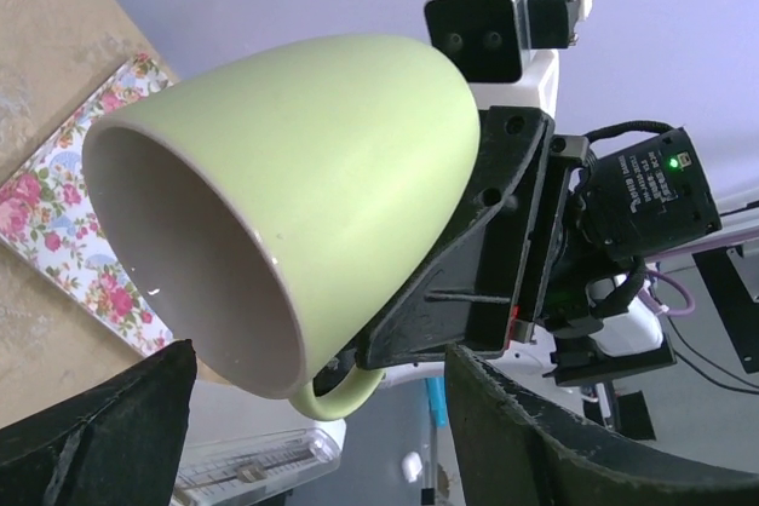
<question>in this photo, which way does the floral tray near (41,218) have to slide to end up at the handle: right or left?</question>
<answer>right</answer>
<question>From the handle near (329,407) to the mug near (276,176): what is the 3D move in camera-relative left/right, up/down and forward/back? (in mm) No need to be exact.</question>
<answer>left by 8, up by 64, back by 67</answer>
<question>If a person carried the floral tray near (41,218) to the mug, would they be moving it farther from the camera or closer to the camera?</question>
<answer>closer</answer>
